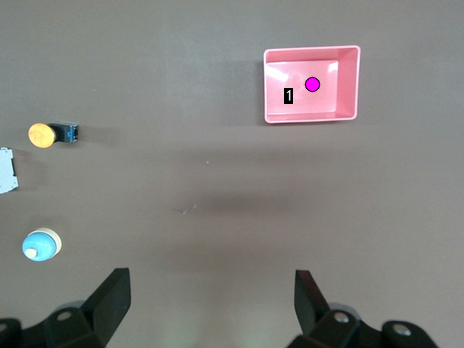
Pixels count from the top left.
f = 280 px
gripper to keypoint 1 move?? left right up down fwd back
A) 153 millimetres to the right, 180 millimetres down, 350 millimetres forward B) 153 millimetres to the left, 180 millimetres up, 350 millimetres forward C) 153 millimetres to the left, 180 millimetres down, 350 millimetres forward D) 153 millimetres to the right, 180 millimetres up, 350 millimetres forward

D)

